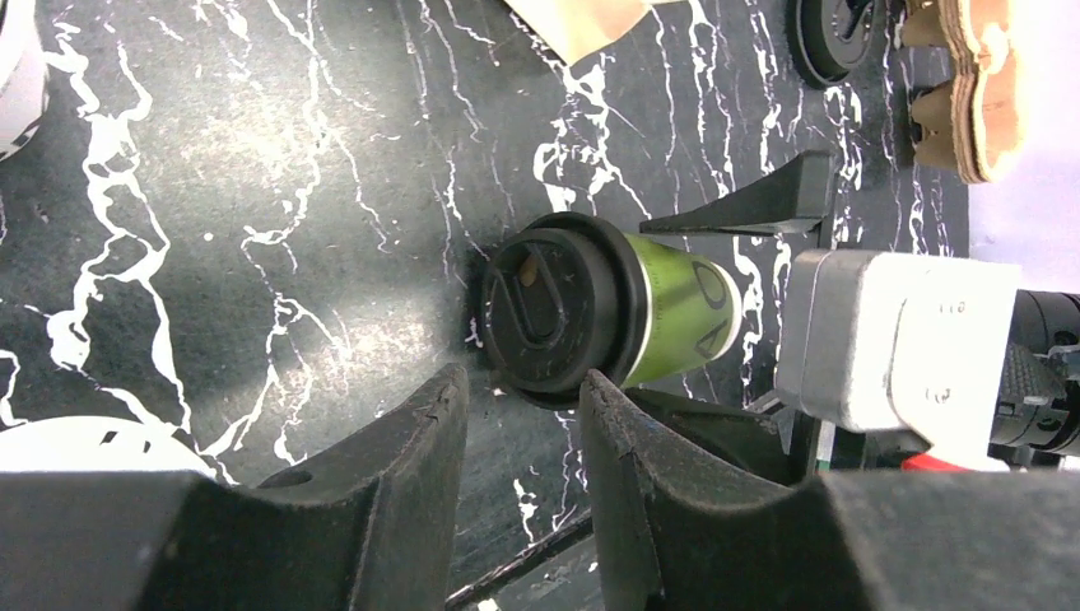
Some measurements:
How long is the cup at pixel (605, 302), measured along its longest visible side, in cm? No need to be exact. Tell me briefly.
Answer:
My estimate is 12 centimeters.
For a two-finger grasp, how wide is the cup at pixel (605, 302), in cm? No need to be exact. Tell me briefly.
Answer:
Just about 8 centimeters.
